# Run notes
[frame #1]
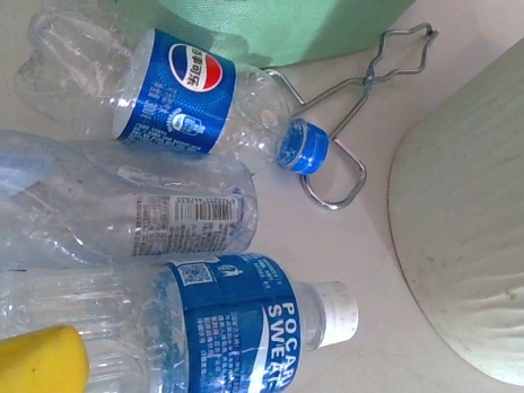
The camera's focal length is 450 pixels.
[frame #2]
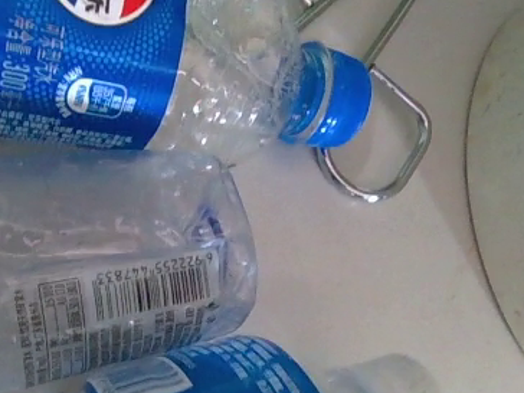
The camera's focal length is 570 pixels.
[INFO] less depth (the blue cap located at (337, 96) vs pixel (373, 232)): the blue cap located at (337, 96)
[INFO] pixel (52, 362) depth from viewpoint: 106 mm
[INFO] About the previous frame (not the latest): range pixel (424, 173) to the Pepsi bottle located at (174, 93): 163 mm
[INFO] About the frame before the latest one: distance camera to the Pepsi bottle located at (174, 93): 200 mm
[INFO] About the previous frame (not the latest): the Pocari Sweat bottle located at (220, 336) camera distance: 163 mm
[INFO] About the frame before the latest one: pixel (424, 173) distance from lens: 274 mm
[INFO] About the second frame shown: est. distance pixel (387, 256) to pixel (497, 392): 69 mm
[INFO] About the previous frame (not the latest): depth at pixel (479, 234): 228 mm
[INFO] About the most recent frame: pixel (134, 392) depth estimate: 110 mm
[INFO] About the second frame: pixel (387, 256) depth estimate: 208 mm
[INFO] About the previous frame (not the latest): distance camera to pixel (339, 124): 304 mm
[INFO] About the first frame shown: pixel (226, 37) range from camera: 239 mm
